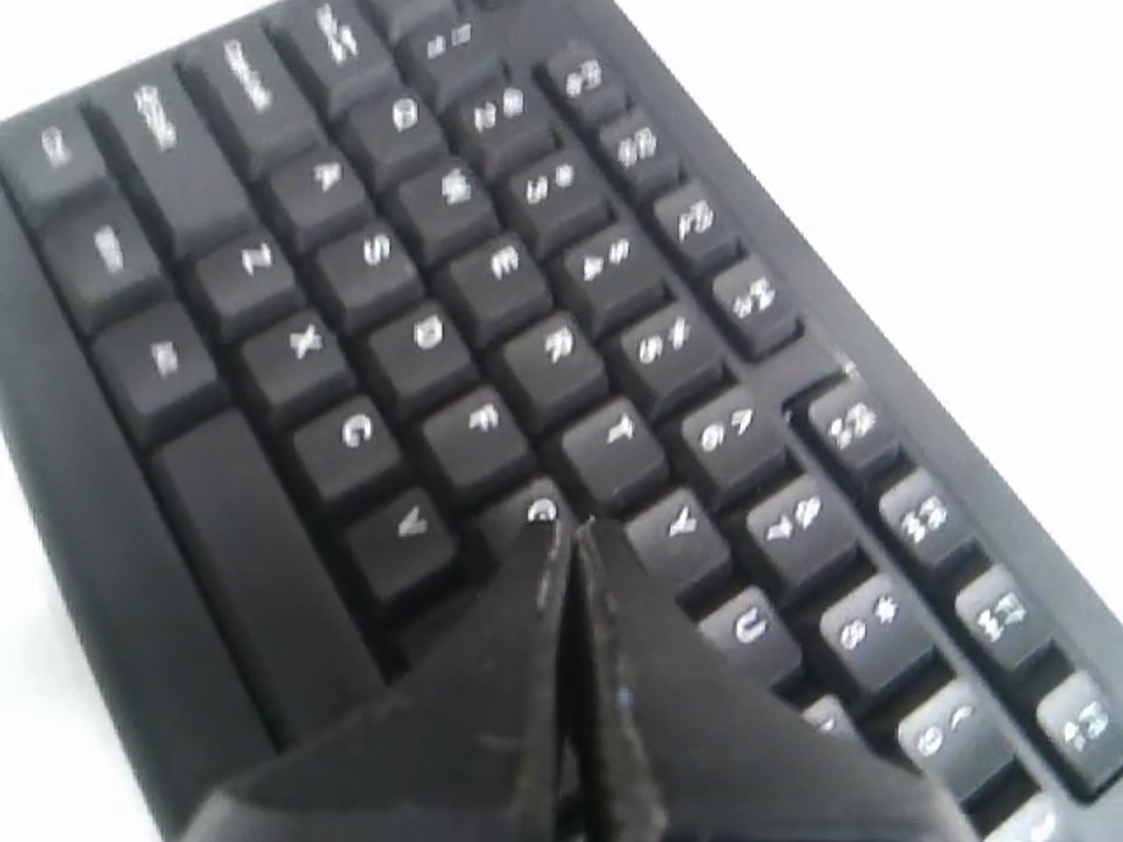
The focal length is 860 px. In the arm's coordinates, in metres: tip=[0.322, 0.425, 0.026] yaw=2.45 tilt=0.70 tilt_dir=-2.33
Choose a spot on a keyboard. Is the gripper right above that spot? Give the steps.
Keyboard: pixel (379, 281)
Spot straight below the gripper: (562, 635)
Gap right in the picture ≈ -0.033 m
Gap up in the picture ≈ 0.061 m
Picture right, in the arm's axes = (cos(yaw), sin(yaw)) = (cos(2.45), sin(2.45)) = (-0.770, 0.638)
Picture up, in the arm's axes = (-sin(yaw), cos(yaw)) = (-0.638, -0.770)
Move = gap right × picture right + gap up × picture up = -0.033 × (-0.770, 0.638) + 0.061 × (-0.638, -0.770) = (-0.014, -0.068) m
Goal = tip + move = (0.322, 0.425) + (-0.014, -0.068) = (0.308, 0.357) m
Length of the move = √((-0.014)² + (-0.068)²) = 0.069 m
Lined up (within 0.02 m)? 0.069 ≥ 0.02, so no
